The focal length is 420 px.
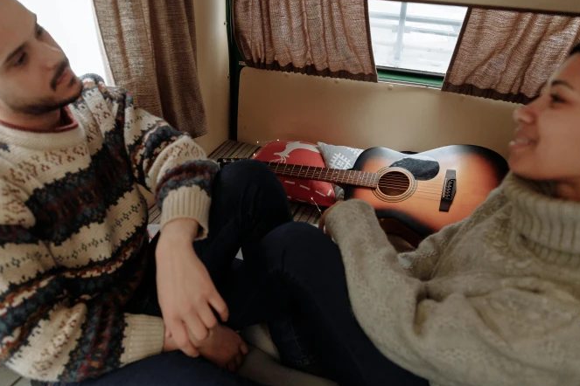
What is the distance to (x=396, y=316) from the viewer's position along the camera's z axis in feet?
2.17

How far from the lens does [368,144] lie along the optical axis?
196 centimetres

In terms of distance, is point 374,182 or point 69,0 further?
point 374,182

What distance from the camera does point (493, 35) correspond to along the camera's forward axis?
161cm

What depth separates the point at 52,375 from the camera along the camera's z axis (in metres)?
0.66

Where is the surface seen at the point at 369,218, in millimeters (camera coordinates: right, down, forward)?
(156, 51, 820)

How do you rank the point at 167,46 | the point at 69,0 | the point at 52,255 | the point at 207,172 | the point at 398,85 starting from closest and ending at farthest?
the point at 52,255, the point at 207,172, the point at 69,0, the point at 167,46, the point at 398,85

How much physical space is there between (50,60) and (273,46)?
1371 millimetres

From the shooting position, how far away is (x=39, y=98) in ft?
2.27

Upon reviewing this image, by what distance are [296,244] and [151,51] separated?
937 mm

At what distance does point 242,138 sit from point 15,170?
155 centimetres

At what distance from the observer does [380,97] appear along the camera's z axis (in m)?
1.87

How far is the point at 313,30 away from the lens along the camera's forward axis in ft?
6.05

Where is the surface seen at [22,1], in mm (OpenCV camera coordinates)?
(-679, -486, 1067)

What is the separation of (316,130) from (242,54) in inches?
19.9

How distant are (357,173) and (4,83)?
1.19m

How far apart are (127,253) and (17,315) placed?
0.84ft

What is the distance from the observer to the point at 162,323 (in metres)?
0.76

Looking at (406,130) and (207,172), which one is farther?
(406,130)

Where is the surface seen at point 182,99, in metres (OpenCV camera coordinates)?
(-0.41, -0.36, 1.61)

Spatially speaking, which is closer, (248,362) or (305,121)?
(248,362)

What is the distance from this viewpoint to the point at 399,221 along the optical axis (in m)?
1.46

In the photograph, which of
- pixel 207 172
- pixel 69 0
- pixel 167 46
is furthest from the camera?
pixel 167 46
